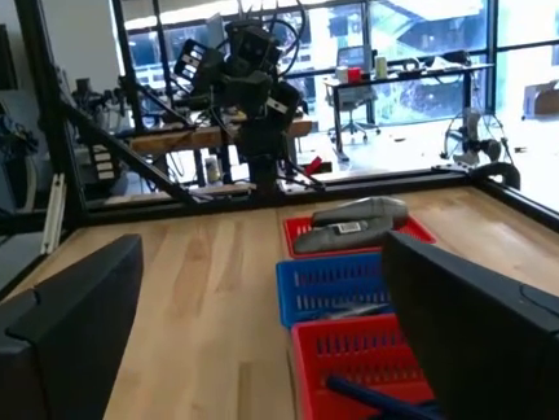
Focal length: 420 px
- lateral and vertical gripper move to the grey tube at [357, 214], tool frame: Right 14 cm, down 15 cm.
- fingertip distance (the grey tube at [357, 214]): 41 cm.
